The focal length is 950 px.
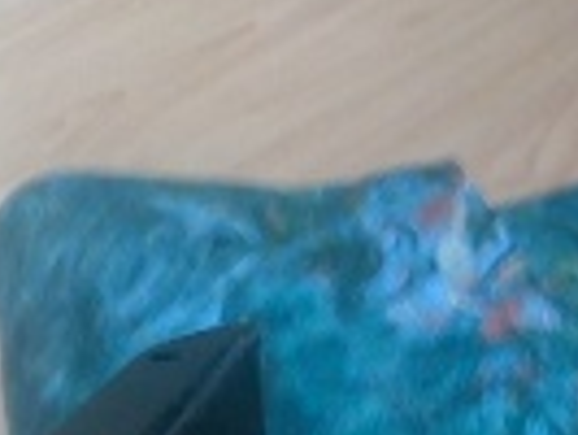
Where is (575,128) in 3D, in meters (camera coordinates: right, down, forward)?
(0.104, -0.034, 0.339)

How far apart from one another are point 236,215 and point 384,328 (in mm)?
59

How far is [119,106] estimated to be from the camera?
0.39 meters

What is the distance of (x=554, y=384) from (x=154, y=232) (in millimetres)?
107

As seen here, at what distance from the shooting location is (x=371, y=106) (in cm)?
36.7

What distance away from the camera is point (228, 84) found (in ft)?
1.29

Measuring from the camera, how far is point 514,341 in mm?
191

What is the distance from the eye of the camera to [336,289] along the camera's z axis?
21.6 cm

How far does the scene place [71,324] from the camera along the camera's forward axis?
22.6 cm

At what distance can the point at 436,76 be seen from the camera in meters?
0.38

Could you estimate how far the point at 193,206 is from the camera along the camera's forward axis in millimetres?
250

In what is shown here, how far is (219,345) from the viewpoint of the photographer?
0.317 ft

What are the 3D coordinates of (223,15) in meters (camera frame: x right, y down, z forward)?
(-0.025, -0.086, 0.443)

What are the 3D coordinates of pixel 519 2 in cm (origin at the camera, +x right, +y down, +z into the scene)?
(10.4, -9.7, 42.7)
